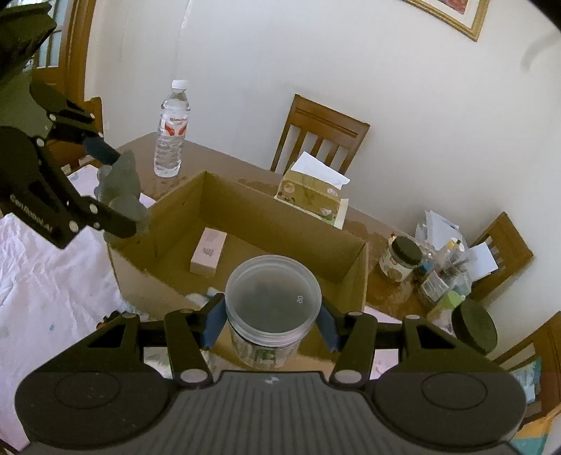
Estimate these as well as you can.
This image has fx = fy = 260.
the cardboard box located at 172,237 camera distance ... 39.2 cm
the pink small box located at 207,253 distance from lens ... 38.3 cm
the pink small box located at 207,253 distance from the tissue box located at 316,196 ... 26.8 cm
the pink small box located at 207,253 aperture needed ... 3.9 cm
